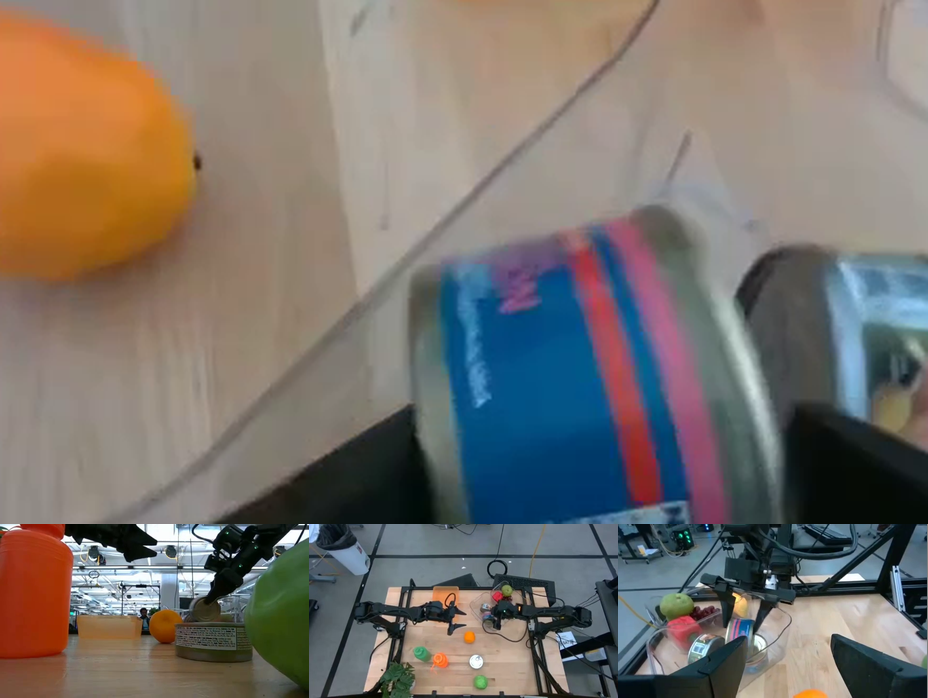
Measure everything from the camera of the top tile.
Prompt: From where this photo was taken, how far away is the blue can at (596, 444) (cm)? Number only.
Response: 8.1

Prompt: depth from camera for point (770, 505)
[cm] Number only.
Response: 7.8

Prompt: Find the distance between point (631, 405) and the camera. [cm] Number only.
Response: 8.3

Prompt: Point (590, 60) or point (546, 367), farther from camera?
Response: point (590, 60)

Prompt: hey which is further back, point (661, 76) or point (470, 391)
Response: point (661, 76)

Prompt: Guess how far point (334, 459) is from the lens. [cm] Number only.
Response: 8.3

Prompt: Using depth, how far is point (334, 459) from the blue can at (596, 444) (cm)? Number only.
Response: 3.2

